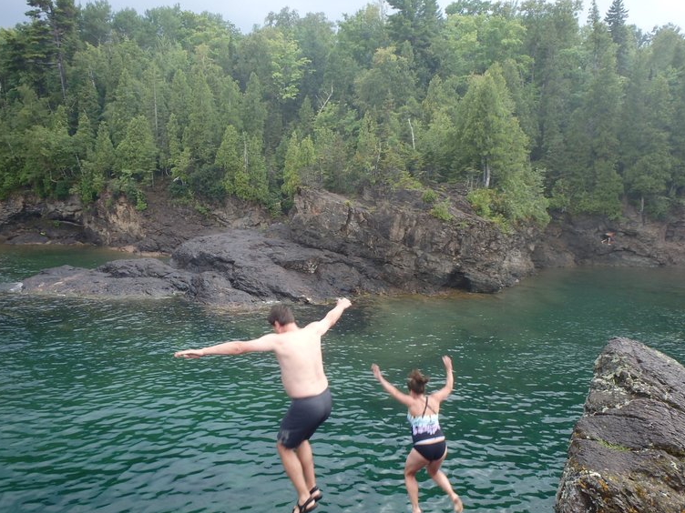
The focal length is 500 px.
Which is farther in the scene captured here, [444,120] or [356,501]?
[444,120]

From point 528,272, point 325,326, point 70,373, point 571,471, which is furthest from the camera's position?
point 528,272

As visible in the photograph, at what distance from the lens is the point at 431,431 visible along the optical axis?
27.7 ft

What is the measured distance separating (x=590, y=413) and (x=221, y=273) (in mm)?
27632

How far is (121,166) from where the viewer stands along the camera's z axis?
5721cm

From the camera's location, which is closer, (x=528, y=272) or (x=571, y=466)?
(x=571, y=466)

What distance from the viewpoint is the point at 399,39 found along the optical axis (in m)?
68.2

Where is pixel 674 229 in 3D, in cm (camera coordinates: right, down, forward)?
(3582, -290, 5338)

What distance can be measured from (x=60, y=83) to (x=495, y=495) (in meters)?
75.3

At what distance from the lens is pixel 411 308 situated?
31.4 metres

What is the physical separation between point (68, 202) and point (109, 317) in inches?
1549

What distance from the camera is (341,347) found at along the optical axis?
76.8 feet

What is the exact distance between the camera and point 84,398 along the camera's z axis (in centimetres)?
1636

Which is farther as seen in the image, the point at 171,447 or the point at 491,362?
the point at 491,362

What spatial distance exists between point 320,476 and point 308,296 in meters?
21.7

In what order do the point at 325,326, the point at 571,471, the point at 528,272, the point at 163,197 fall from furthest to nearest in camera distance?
1. the point at 163,197
2. the point at 528,272
3. the point at 571,471
4. the point at 325,326

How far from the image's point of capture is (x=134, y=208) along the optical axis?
186ft

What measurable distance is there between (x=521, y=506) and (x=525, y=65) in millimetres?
65092

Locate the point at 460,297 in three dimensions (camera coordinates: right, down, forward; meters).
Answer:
(8.28, 2.91, 34.78)

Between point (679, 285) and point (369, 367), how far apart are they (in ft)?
108

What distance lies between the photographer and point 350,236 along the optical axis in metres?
38.1

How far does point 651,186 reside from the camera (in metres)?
51.1

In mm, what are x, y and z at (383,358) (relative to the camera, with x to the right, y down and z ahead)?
(1786, 4513, 21843)
